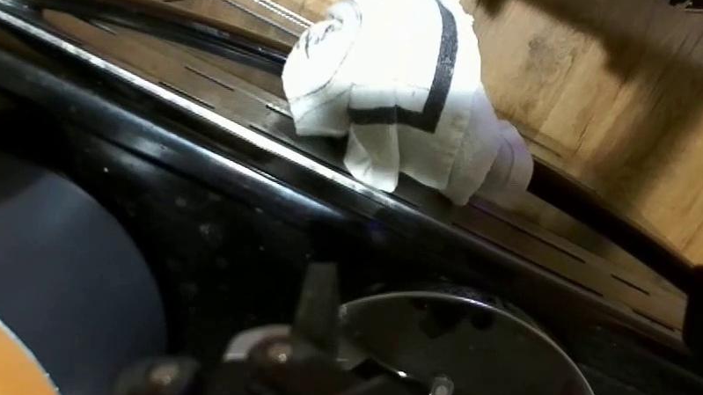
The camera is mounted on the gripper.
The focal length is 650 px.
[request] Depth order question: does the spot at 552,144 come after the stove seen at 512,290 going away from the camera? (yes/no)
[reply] Yes
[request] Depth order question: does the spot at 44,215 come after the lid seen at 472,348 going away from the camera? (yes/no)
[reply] No
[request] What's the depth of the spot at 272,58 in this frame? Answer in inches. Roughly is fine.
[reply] Relative to the camera, the spot at 272,58 sits at a depth of 17 inches.
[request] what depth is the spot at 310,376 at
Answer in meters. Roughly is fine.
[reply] From the viewpoint of this photo, the spot at 310,376 is 0.11 meters away.
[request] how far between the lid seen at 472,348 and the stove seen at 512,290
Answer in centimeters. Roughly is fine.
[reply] The lid seen at 472,348 and the stove seen at 512,290 are 5 centimeters apart.
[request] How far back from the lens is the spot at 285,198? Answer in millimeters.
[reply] The spot at 285,198 has a depth from the camera of 389 millimeters.
